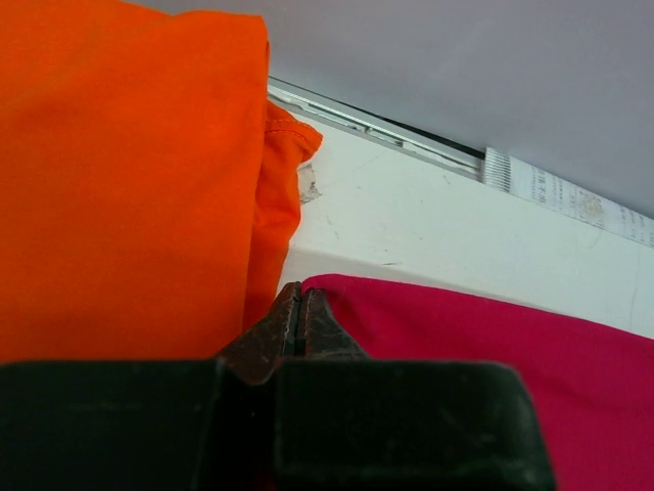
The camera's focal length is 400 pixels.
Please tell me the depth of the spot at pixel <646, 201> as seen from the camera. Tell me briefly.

Close to 36.9 cm.

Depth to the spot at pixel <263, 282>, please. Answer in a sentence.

That's 19.2 cm.

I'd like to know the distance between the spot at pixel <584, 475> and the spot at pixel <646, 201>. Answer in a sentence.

I get 26.5 cm.

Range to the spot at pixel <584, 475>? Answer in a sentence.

It's 24.0 cm away.

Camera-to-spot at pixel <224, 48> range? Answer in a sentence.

The camera is 19.1 cm from the spot at pixel <224, 48>.

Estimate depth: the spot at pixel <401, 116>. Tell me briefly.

Close to 30.3 cm.

